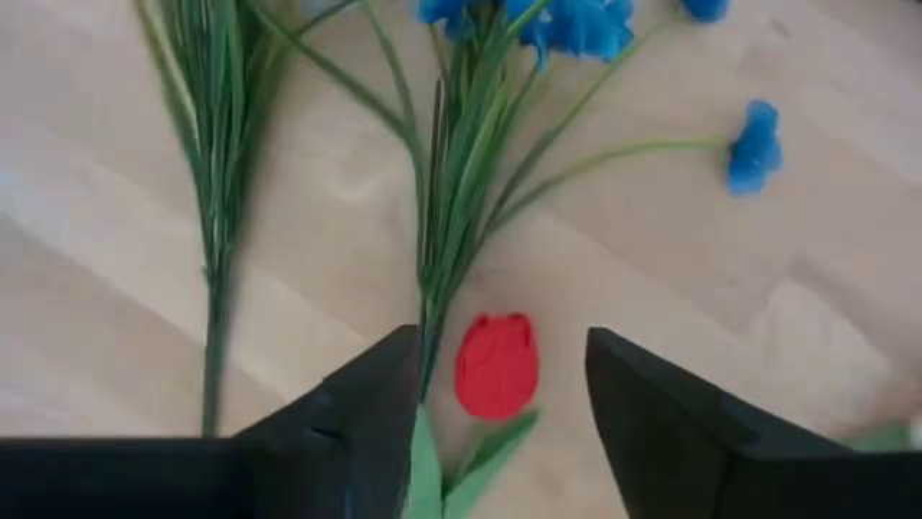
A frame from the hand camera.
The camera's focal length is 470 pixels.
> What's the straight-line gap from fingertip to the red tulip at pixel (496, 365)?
About 3.1 inches from the red tulip at pixel (496, 365).
